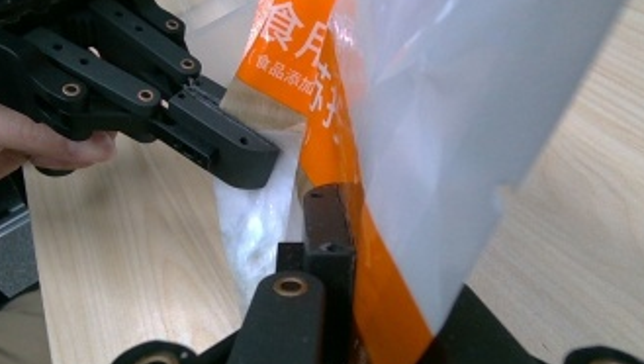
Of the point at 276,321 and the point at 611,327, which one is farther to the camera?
the point at 611,327

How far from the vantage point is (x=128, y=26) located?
0.164 meters

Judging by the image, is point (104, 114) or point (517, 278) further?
point (517, 278)

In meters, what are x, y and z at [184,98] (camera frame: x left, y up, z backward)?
(0.051, 0.031, -0.154)

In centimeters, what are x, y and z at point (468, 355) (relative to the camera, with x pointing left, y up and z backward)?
(-1.9, -2.3, -5.6)

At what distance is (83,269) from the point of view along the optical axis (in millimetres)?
224

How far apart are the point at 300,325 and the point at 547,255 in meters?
0.155

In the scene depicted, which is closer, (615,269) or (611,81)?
(615,269)

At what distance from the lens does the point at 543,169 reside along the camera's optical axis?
20.7 cm

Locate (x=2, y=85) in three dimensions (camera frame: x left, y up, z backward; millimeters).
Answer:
(111, 34, -140)

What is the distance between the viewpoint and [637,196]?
0.622 feet

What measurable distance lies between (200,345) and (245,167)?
3.45 inches

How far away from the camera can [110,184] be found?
10.15 inches

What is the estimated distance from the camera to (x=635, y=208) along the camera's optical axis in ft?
0.612

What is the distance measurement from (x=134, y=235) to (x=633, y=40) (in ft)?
0.970

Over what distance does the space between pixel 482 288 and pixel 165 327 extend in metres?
0.143

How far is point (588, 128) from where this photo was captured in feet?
0.706

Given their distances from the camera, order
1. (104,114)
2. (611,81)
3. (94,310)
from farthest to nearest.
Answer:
(611,81), (94,310), (104,114)

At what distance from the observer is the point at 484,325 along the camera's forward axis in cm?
6.2

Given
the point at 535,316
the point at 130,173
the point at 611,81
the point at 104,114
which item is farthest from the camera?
the point at 130,173

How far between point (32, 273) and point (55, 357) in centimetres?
107.0

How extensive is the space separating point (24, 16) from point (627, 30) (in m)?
0.296

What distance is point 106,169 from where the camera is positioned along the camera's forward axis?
26.7cm
